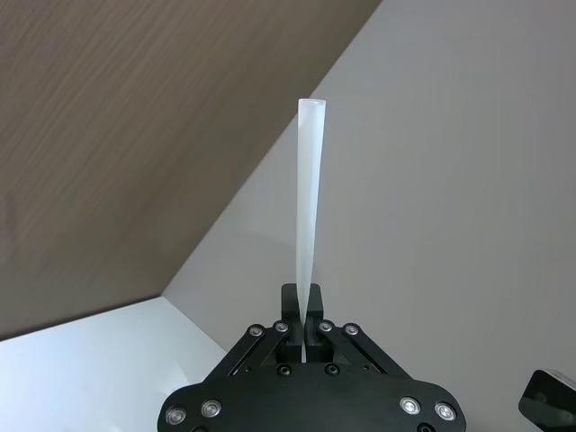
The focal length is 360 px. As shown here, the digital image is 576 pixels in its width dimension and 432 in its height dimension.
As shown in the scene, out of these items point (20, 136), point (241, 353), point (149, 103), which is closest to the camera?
point (241, 353)

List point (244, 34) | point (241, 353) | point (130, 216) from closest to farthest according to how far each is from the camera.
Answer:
point (241, 353)
point (244, 34)
point (130, 216)

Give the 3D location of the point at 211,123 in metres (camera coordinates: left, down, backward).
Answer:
(0.101, -0.126, -0.476)

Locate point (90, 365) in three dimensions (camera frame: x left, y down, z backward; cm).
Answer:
(26.0, 19.6, -46.4)

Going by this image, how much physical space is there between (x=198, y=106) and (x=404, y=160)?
407mm

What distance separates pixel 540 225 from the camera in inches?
23.70

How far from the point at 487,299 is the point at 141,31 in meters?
0.651

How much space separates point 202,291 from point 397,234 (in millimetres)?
411

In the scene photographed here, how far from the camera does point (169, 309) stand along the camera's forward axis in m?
0.738

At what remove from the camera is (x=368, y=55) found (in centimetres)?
68.7

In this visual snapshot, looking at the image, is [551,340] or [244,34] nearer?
[244,34]

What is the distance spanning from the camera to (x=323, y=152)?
70.2 cm

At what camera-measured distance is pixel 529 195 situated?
607mm

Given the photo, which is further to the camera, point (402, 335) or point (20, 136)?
point (402, 335)

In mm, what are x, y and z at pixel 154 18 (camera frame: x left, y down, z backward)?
(111, -167, -294)

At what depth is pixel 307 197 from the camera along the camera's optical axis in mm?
147

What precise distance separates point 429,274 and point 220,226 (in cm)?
42.0

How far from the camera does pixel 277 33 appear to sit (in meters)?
0.465

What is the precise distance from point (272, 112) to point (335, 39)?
18.0cm

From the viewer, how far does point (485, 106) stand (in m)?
0.631

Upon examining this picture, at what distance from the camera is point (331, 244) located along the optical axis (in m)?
0.692

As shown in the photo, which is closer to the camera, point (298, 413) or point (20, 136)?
point (298, 413)

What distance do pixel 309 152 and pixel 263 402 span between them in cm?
9.5
